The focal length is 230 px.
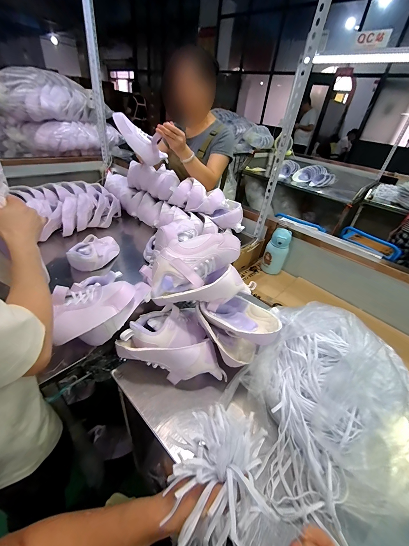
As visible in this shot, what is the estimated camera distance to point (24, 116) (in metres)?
1.264

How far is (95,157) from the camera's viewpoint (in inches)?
60.29

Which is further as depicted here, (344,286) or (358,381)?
(344,286)

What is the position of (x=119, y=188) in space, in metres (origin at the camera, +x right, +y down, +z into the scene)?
(-0.465, -0.459, 1.238)

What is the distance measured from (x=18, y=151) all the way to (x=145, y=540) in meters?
2.177

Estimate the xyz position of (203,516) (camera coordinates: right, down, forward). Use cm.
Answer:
(-0.2, 29.0, 27.2)

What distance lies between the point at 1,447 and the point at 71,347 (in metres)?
0.221

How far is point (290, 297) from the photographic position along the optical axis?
2.637 ft

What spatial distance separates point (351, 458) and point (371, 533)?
3.66 inches

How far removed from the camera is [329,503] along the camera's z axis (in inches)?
13.84

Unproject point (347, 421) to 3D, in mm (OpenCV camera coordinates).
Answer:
(271, 279, 430)

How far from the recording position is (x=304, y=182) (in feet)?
8.009

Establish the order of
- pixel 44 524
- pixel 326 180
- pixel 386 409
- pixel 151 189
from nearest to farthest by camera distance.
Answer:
pixel 44 524 < pixel 386 409 < pixel 151 189 < pixel 326 180

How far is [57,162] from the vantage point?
137.2 centimetres

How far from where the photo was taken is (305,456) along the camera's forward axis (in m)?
0.412

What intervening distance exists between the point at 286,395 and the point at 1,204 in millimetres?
652

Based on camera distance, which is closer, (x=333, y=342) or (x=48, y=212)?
(x=333, y=342)

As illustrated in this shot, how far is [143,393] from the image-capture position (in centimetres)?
50.0

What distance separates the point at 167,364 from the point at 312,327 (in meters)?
0.305

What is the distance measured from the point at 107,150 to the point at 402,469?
75.27 inches

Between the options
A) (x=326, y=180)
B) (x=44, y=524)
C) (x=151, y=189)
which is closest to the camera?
(x=44, y=524)

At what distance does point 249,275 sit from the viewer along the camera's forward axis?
885mm
